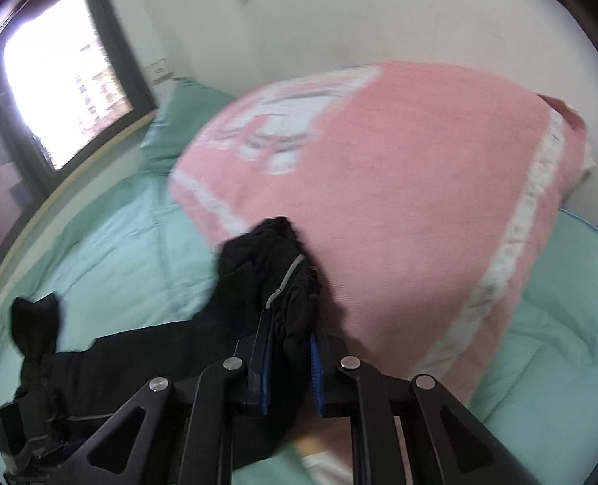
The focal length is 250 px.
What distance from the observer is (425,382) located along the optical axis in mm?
65

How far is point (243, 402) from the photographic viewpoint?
0.202ft

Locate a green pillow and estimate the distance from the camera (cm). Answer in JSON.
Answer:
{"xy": [182, 117], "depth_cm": 57.4}

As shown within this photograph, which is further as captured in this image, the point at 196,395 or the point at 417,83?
the point at 417,83

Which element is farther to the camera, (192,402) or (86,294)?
(86,294)

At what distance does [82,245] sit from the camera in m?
0.577

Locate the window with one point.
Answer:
(54, 89)

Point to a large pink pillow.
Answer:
(413,189)

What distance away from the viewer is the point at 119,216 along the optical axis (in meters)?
0.594

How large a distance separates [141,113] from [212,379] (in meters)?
1.077

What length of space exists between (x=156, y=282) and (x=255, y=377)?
0.349 m

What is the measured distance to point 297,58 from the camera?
0.510 meters

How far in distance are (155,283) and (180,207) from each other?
0.691ft

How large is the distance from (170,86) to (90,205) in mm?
519

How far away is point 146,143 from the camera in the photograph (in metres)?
0.604

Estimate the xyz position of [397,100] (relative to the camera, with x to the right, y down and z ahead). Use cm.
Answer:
(8.5, -12.3, 17.4)

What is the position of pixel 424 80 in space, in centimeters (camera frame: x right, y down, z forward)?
(11.7, -15.1, 16.8)

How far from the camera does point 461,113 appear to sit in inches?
5.46

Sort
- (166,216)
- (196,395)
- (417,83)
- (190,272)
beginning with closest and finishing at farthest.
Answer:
(196,395) → (417,83) → (190,272) → (166,216)

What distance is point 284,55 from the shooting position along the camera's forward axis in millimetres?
528
